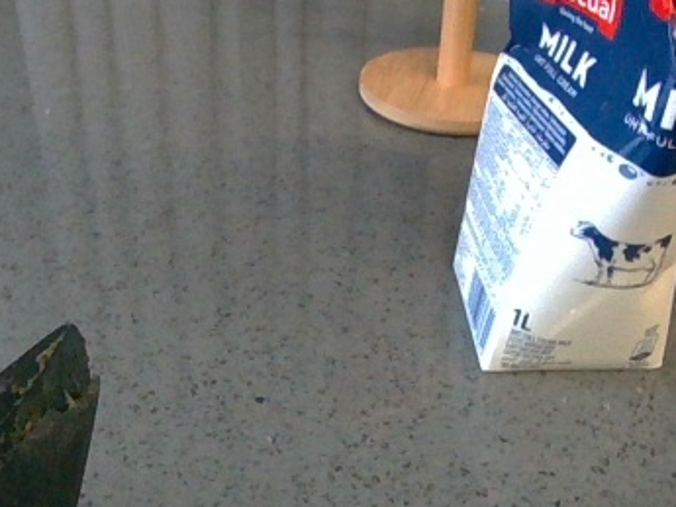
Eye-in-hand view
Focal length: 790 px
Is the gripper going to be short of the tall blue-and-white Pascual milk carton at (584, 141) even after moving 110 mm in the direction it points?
yes

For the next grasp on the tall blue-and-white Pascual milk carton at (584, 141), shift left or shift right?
right

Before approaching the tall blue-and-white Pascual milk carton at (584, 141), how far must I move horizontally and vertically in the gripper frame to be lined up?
76 mm to the right, 52 mm down

